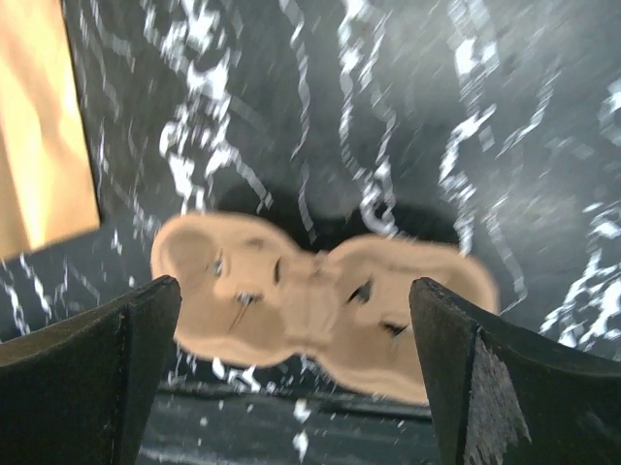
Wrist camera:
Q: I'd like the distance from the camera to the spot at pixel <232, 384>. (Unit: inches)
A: Roughly 14in from the viewpoint.
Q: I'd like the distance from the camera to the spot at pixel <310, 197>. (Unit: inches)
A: Roughly 11in from the viewpoint.
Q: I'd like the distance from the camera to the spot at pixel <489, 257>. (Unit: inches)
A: Roughly 11in from the viewpoint.
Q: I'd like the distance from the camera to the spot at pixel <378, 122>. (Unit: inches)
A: Roughly 10in from the viewpoint.
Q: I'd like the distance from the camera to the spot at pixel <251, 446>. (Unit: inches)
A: Roughly 15in from the viewpoint.
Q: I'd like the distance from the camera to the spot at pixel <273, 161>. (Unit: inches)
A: Roughly 11in from the viewpoint.
